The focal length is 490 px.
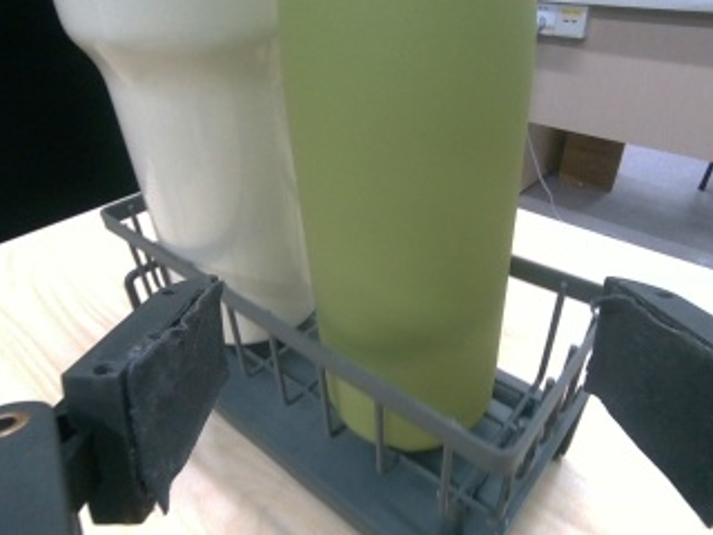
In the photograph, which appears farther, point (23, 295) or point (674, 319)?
point (23, 295)

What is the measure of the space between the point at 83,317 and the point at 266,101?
0.804 ft

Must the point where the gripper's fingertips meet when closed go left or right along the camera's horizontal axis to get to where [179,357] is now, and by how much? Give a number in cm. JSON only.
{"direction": "left", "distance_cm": 3.8}

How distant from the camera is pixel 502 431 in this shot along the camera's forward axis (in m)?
0.20

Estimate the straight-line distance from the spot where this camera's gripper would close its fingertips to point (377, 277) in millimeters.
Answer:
28

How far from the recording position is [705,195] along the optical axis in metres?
1.86

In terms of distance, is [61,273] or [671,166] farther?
[671,166]

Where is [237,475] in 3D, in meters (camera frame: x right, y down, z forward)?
(-0.058, 0.102, 0.237)

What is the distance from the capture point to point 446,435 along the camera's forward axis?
5.35 inches

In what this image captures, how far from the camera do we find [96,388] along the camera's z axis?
0.206 feet

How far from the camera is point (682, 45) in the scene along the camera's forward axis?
4.151ft

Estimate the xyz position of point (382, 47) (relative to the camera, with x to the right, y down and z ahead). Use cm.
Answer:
(0.6, -4.8, 10.5)

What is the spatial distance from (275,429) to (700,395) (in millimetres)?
202

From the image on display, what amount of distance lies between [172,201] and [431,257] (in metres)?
0.12

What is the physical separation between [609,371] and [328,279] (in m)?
0.09

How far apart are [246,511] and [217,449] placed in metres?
0.04

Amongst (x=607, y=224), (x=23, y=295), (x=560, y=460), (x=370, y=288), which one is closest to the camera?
(x=370, y=288)

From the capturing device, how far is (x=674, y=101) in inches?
52.80

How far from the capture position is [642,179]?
6.546ft

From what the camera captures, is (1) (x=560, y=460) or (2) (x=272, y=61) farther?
(1) (x=560, y=460)

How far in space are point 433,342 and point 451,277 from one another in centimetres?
2.4

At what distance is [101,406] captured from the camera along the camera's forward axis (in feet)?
0.21

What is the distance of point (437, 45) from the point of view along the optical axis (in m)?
0.10

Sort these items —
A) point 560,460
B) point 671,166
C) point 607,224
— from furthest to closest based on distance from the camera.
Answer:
point 671,166
point 607,224
point 560,460

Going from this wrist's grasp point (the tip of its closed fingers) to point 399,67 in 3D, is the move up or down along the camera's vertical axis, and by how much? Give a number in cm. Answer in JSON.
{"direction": "up", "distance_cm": 5.0}

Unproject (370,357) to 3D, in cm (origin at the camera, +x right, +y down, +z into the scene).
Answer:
(0.5, 2.9, 15.9)

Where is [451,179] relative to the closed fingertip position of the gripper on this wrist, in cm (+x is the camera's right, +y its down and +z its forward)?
(1.3, -2.8, 0.8)
